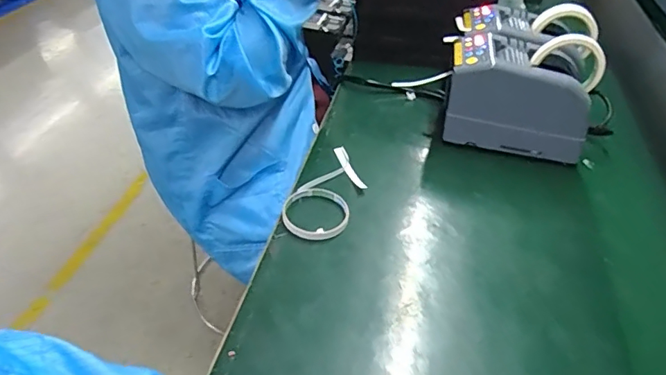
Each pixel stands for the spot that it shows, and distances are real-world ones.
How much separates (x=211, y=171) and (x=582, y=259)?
0.571 metres

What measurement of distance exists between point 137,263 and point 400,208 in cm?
95.8

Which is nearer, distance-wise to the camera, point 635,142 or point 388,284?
point 388,284

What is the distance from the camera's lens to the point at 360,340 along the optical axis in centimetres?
47.1

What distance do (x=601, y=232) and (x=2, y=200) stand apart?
1801mm

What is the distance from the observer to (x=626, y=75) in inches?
62.37

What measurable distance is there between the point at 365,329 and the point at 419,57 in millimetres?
580

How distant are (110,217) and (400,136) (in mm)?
1091

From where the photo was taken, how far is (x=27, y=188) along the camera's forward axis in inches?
68.15

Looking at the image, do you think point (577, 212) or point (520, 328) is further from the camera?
point (577, 212)

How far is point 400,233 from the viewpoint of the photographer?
0.579m

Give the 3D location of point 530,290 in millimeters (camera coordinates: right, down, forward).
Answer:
(213, 111, 529)

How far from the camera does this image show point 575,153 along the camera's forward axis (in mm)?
697

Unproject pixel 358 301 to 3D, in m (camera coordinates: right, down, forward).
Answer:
(0.027, 0.119, 0.506)

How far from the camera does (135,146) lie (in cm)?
171.6

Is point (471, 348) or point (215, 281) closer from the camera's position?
point (471, 348)

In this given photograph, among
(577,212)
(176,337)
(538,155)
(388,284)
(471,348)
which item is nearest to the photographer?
(471,348)

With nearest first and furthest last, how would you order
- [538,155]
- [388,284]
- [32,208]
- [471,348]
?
1. [471,348]
2. [388,284]
3. [538,155]
4. [32,208]

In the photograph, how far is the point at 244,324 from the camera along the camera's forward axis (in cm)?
47.8

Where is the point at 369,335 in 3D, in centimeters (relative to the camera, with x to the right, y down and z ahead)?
(3.5, 14.4, 47.5)

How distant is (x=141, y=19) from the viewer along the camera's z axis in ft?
2.174

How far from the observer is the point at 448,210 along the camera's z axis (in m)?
0.624

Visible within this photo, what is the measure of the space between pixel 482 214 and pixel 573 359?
0.211 meters
